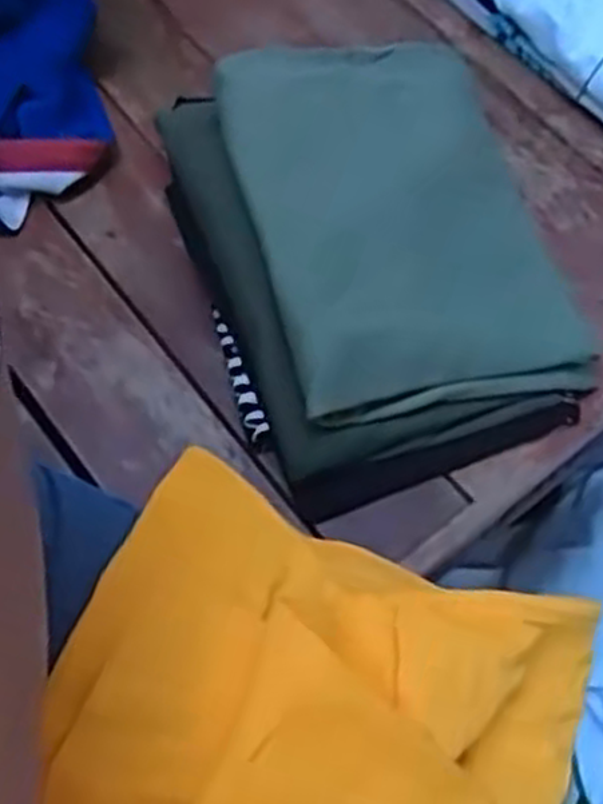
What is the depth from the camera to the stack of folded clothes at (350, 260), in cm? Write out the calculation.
Edges: (299, 48), (449, 441)
Real size parallel to the image plane: about 25.4 cm
Size in pixels = sqrt((449 - 299)^2 + (441 - 48)^2) = 421 px
Focal length: about 980 px
Depth = focal length * real size / size in pixels = 980 * 25.4 / 421 = 59.1 cm
